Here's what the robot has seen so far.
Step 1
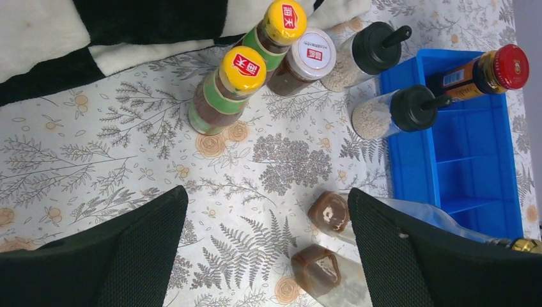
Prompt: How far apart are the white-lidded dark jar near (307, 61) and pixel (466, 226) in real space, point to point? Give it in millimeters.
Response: 462 millimeters

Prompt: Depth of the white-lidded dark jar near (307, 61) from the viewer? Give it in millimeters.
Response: 318 millimeters

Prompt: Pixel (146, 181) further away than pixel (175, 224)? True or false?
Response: True

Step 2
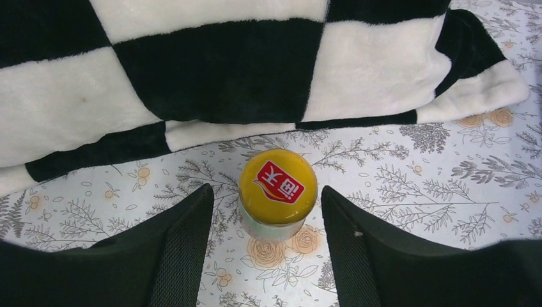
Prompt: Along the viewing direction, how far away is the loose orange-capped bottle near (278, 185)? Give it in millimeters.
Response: 110 millimeters

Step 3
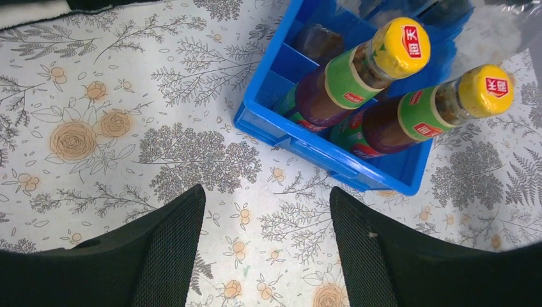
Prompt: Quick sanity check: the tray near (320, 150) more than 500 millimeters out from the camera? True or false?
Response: False

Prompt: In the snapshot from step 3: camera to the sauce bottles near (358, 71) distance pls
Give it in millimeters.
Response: 185 millimeters

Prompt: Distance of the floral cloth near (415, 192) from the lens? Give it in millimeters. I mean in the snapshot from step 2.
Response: 303 millimeters

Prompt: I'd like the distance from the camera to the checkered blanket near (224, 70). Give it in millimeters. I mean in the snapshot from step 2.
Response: 219 millimeters

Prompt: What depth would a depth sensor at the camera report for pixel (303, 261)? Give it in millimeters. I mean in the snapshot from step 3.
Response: 319 millimeters

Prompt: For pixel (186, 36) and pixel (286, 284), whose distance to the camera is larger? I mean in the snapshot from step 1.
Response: Pixel (286, 284)

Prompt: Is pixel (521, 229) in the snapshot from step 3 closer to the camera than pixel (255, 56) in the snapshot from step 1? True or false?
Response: False

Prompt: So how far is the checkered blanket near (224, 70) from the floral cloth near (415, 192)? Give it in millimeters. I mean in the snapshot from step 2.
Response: 240 millimeters

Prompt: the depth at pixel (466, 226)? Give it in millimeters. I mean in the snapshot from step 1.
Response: 523 millimeters

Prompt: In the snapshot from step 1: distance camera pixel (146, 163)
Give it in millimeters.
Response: 339 millimeters

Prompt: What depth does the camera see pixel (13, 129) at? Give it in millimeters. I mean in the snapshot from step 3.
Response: 254 millimeters

